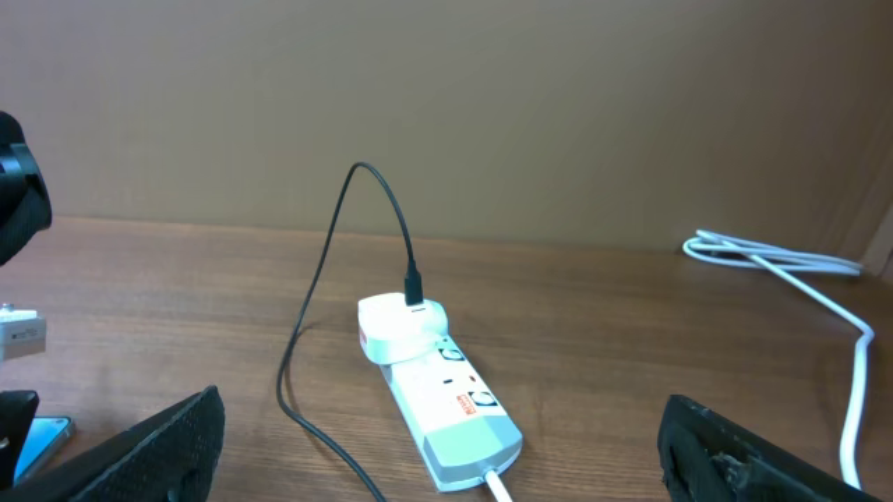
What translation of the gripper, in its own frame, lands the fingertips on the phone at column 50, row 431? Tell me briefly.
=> I'd say 26.3cm left, 16.5cm down and 14.9cm forward.
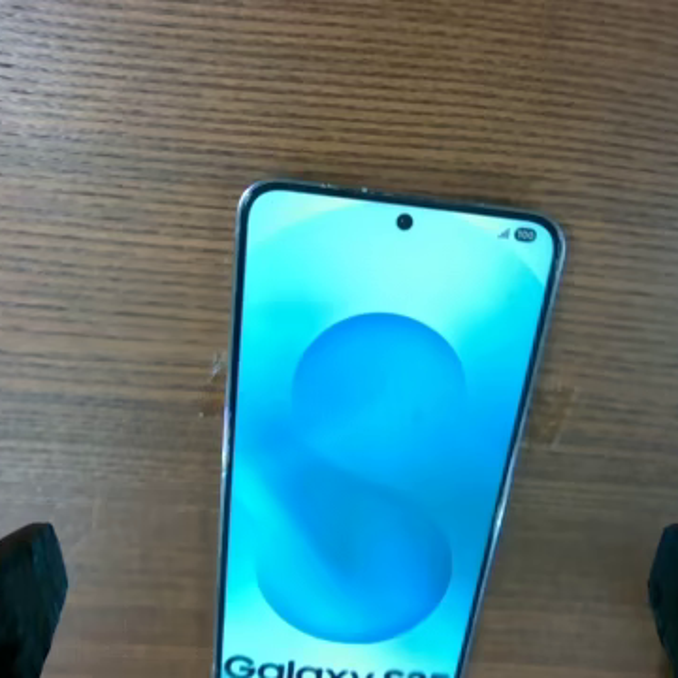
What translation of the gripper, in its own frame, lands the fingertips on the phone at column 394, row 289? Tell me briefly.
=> I'd say 0.7cm right, 2.3cm up and 5.6cm forward.
